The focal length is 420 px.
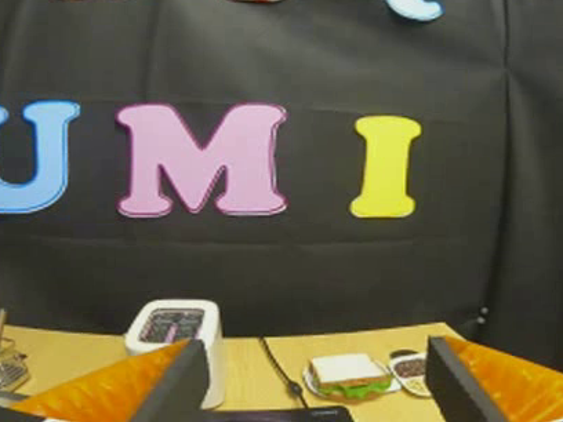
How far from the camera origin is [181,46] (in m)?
0.785

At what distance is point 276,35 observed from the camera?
2.669 ft

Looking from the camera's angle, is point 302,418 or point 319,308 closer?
point 302,418

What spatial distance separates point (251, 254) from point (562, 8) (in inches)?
37.79

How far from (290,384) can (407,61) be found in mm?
796

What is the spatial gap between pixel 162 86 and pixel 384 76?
0.477 meters

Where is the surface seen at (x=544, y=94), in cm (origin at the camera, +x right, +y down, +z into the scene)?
(60.0, -30.4, 78.2)

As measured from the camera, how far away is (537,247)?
82.7 cm

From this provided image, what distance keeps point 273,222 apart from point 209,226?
13.2 centimetres

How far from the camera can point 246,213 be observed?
2.769 feet

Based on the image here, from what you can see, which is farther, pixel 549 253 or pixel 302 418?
pixel 549 253

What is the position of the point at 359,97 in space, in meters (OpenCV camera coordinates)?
(0.164, -0.276, 0.856)

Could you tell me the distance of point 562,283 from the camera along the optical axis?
75.2cm

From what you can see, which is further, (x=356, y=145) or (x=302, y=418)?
(x=356, y=145)

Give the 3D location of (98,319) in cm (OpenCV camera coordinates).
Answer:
(-40.3, 26.8, 81.7)

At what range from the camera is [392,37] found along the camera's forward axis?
33.56 inches

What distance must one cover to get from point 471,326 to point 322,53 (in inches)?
33.37

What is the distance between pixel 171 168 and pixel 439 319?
74.2cm

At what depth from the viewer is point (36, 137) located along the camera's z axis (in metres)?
0.753

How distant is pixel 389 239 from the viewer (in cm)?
90.7

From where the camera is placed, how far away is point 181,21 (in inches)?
30.54
